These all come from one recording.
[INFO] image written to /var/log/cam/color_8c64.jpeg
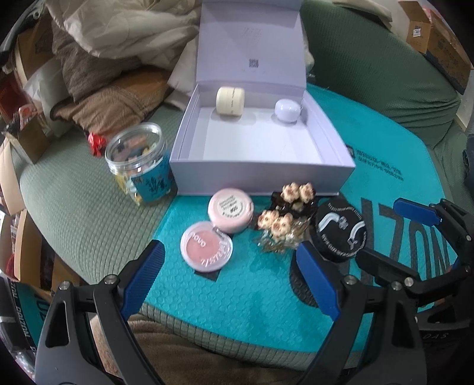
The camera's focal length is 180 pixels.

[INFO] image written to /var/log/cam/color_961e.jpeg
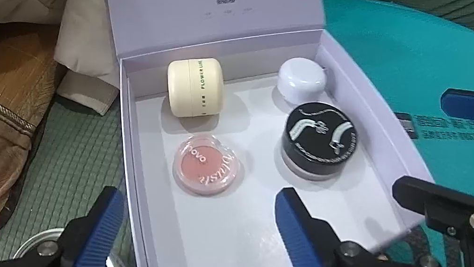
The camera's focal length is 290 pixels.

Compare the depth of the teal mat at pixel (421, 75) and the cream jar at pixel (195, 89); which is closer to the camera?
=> cream jar
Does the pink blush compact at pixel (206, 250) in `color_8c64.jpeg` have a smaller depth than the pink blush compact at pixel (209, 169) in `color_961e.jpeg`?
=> Yes
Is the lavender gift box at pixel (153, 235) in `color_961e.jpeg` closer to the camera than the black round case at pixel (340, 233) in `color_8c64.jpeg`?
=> No
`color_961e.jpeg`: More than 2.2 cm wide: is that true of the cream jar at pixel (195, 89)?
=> Yes
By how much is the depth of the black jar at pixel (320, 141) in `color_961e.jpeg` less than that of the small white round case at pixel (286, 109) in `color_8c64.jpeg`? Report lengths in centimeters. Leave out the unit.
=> 7.2
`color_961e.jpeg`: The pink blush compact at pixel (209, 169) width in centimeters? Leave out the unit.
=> 4.9
